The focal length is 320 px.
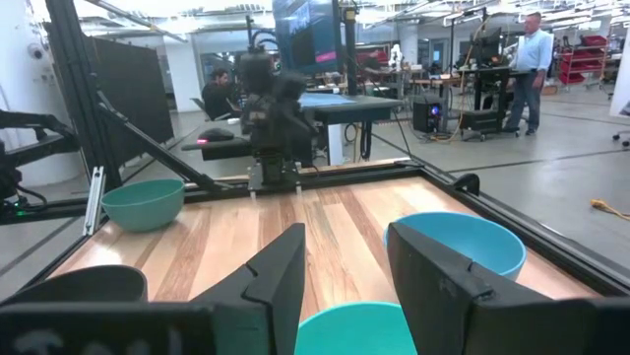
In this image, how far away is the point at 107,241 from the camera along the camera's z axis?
1.908 feet

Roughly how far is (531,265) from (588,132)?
17.681 feet

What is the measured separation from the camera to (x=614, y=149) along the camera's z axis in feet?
12.00

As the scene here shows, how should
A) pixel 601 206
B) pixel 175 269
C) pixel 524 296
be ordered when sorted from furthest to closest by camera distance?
pixel 601 206, pixel 175 269, pixel 524 296

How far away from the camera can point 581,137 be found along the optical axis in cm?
418.4

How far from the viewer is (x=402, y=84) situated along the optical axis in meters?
4.88

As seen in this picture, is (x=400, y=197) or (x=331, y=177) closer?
(x=400, y=197)

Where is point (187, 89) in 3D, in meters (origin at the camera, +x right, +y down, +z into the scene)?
(-1.953, -1.364, 4.841)

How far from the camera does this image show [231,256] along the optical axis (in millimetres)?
505

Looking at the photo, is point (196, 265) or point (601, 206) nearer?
point (196, 265)

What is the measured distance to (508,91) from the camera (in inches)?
171.82

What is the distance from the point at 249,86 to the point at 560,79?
256.30 inches

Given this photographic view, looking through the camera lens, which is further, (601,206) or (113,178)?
(601,206)

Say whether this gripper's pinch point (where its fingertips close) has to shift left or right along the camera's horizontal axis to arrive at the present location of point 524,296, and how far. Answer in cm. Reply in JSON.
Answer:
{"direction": "right", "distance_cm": 2.9}

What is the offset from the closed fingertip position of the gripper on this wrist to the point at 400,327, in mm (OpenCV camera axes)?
(62, 110, 165)

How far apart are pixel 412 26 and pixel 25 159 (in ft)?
17.45

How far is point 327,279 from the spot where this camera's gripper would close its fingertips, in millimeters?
345

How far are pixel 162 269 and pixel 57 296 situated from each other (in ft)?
0.48

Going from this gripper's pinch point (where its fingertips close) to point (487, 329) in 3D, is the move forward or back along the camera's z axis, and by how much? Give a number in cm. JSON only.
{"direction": "back", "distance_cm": 5.3}

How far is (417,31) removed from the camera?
4.99 m

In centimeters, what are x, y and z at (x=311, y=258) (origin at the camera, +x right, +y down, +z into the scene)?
(-0.6, 12.0, 48.3)

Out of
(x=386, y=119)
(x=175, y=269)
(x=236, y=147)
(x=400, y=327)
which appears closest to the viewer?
(x=400, y=327)

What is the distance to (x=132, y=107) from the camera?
3.84m

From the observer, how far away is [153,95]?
169.68 inches

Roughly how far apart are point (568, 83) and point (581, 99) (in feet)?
1.77

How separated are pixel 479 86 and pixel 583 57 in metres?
2.26

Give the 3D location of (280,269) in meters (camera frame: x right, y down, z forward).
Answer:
(-0.008, 0.020, 0.070)
